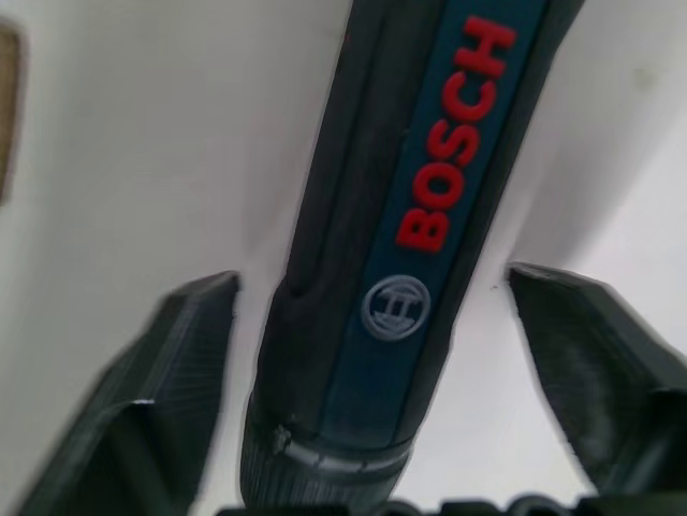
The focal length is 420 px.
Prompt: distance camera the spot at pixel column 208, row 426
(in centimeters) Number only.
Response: 8.3

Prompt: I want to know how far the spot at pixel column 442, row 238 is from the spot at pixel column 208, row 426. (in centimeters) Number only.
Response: 5.8

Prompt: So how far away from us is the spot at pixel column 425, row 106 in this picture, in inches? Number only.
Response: 2.6

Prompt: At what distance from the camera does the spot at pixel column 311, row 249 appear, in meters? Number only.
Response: 0.076

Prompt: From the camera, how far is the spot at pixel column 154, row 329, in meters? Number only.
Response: 0.072

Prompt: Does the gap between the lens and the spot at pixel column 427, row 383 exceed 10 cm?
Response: no

